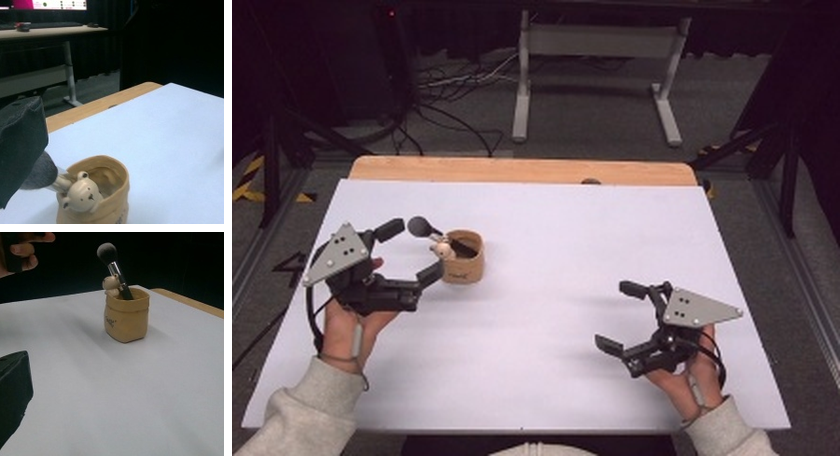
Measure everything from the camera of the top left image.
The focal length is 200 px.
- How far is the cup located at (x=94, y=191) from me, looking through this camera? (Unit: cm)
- 18.2 cm
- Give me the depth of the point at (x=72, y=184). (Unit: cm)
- 19.1 cm
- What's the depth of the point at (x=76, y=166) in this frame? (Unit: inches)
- 9.6 in
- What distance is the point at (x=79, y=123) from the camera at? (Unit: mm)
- 477 mm
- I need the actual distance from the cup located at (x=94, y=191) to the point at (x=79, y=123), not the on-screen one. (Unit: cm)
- 30.4 cm
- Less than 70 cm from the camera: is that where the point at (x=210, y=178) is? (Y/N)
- Y
